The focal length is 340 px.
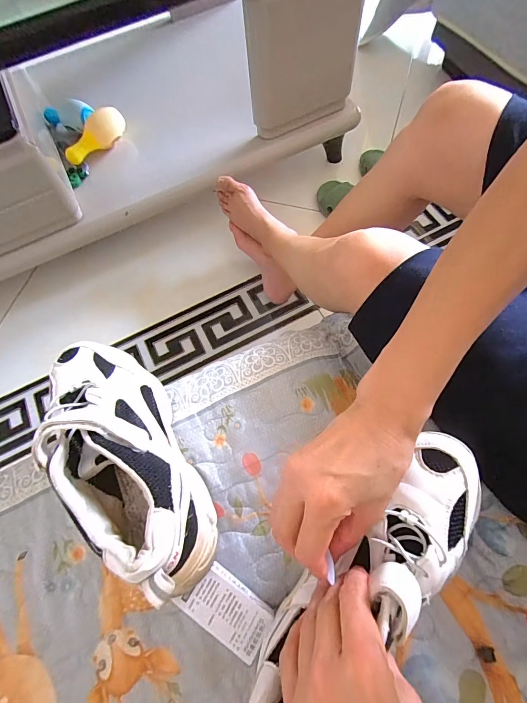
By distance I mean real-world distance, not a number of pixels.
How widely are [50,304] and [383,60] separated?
122.0cm

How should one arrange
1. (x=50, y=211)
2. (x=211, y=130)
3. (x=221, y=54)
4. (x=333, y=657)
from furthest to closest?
(x=211, y=130), (x=221, y=54), (x=50, y=211), (x=333, y=657)

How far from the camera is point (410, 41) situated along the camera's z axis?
41.70 inches

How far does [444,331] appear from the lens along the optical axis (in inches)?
8.86

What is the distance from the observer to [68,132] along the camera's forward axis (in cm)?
80.0

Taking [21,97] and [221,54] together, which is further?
[221,54]

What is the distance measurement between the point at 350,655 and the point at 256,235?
2.274 feet

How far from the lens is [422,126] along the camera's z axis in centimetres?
40.0

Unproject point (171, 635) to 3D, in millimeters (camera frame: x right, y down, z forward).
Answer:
(-78, 239, 284)

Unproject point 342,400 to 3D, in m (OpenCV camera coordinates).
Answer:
(0.081, 0.051, 0.349)

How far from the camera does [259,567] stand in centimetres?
29.9

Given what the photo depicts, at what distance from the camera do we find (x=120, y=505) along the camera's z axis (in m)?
0.28

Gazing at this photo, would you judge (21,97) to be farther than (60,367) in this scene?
Yes

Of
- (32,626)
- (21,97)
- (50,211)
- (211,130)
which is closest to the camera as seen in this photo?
(32,626)

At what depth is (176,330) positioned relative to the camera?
0.77 meters

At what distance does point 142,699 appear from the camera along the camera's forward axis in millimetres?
270

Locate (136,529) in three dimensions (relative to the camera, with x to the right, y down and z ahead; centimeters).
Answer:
(-10.6, 14.8, 28.2)

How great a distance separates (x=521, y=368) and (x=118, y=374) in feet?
1.16

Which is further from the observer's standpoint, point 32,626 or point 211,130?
point 211,130

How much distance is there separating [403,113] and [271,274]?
0.69 m

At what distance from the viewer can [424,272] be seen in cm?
30.4

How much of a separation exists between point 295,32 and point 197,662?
0.99m

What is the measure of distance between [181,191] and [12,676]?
79.3 centimetres
